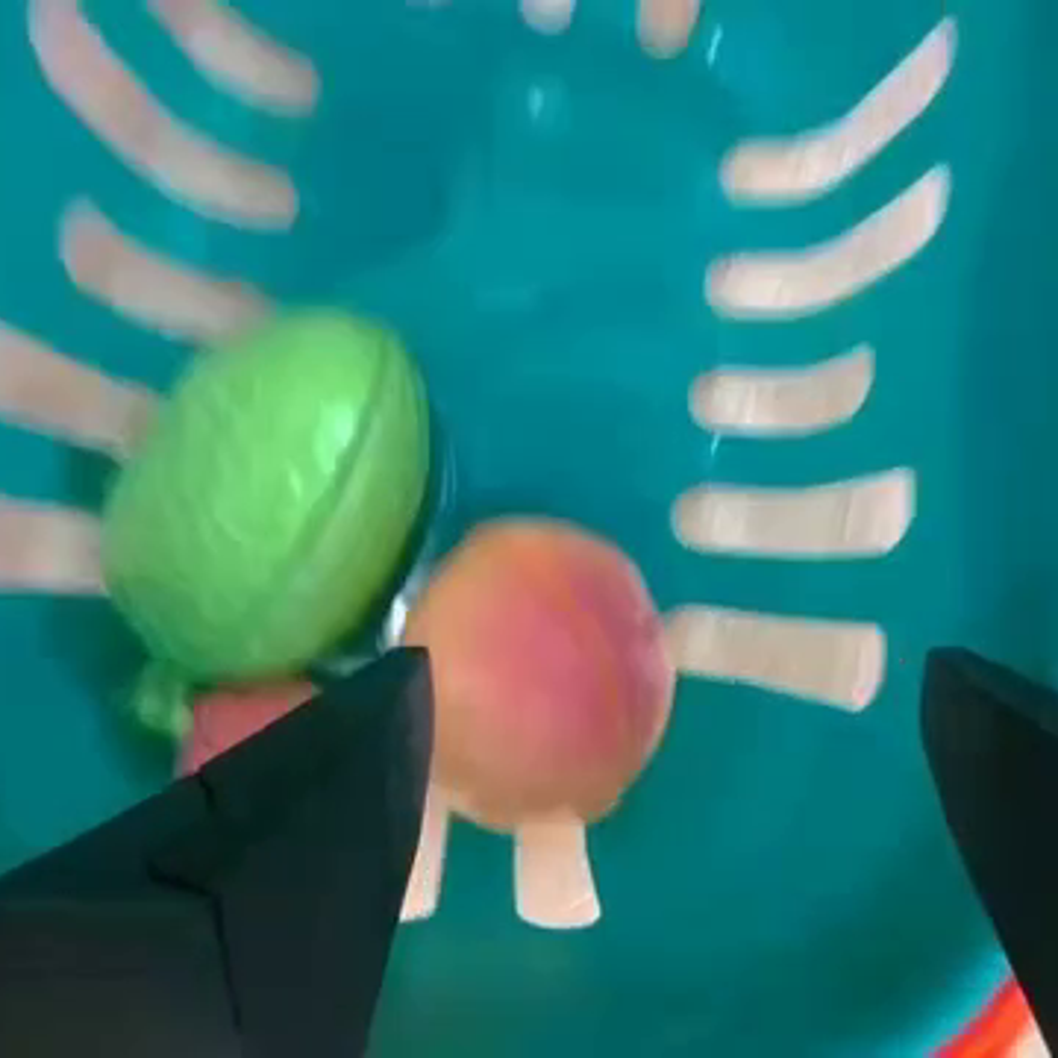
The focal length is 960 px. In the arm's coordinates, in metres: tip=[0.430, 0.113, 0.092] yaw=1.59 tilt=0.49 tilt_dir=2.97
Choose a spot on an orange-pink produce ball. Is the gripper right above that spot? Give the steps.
Orange-pink produce ball: pixel (536, 621)
Going straight down, the gripper lands at: (639, 673)
Gap right in the image: about -0.018 m
Gap up in the image: about 0.009 m
Image right, in the arm's axes = (cos(yaw), sin(yaw)) = (cos(1.59), sin(1.59)) = (-0.019, 1.000)
Image up, in the arm's axes = (-sin(yaw), cos(yaw)) = (-1.000, -0.019)
Move = gap right * image right + gap up * image up = -0.018 * (-0.019, 1.000) + 0.009 * (-1.000, -0.019) = (-0.009, -0.018) m
New position = tip + move = (0.430, 0.113) + (-0.009, -0.018) = (0.421, 0.095) m
Distance to move = sqrt((-0.009)^2 + (-0.018)^2) = 0.02012 m
Lined up (within 0.02 m)? 0.02012 >= 0.02, so no
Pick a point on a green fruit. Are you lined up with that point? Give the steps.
Green fruit: pixel (274, 474)
Going straight down, the gripper lands at: (639, 673)
Gap right in the image: about -0.060 m
Gap up in the image: about 0.031 m
Image right, in the arm's axes = (cos(yaw), sin(yaw)) = (cos(1.59), sin(1.59)) = (-0.019, 1.000)
Image up, in the arm's axes = (-sin(yaw), cos(yaw)) = (-1.000, -0.019)
Move = gap right * image right + gap up * image up = -0.060 * (-0.019, 1.000) + 0.031 * (-1.000, -0.019) = (-0.030, -0.061) m
New position = tip + move = (0.430, 0.113) + (-0.030, -0.061) = (0.400, 0.052) m
Distance to move = sqrt((-0.030)^2 + (-0.061)^2) = 0.068 m
Lined up (within 0.02 m)? 0.068 >= 0.02, so no
